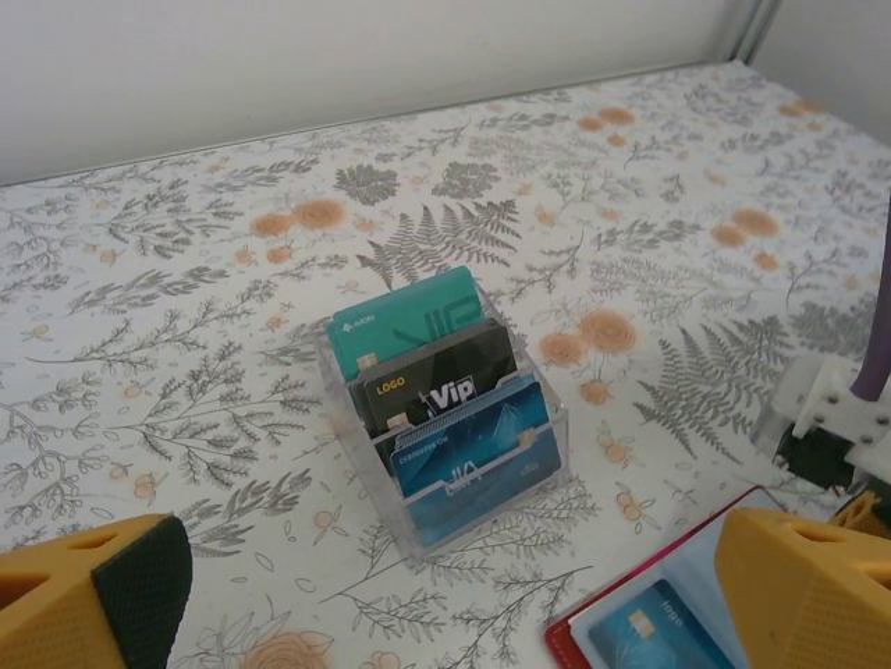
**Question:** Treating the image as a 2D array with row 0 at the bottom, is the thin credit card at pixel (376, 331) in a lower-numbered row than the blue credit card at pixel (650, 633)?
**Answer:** no

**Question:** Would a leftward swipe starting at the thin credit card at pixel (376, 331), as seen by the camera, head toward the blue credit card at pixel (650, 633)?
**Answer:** no

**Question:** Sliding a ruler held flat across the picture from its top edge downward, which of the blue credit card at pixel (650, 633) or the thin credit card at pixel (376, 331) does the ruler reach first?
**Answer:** the thin credit card

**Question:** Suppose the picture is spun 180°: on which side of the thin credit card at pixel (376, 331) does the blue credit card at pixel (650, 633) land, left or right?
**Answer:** left

